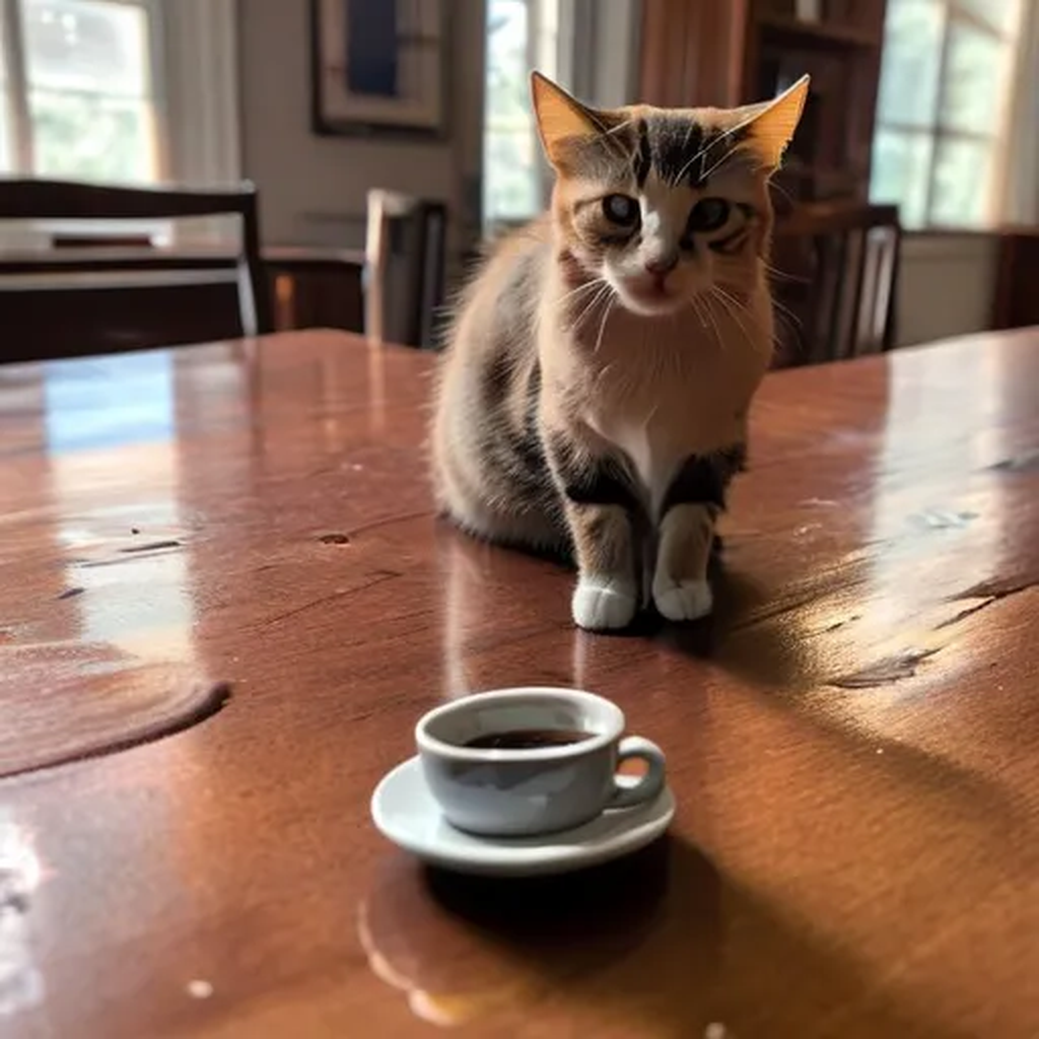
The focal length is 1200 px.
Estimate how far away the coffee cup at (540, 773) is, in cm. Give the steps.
Endpoints: (428, 785), (660, 748)
Real span ≈ 9.3 cm
Span in the image = √((660 - 428)² + (785 - 748)²) = 235 px
Distance from the camera = focal length · real span / span in the image = 1200 · 9.3 / 235 = 47.5 cm
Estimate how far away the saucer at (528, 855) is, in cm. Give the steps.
Endpoints: (370, 798), (665, 831)
Real span ≈ 11.7 cm
Span in the image = √((665 - 370)² + (831 - 798)²) = 297 px
Distance from the camera = focal length · real span / span in the image = 1200 · 11.7 / 297 = 47.3 cm
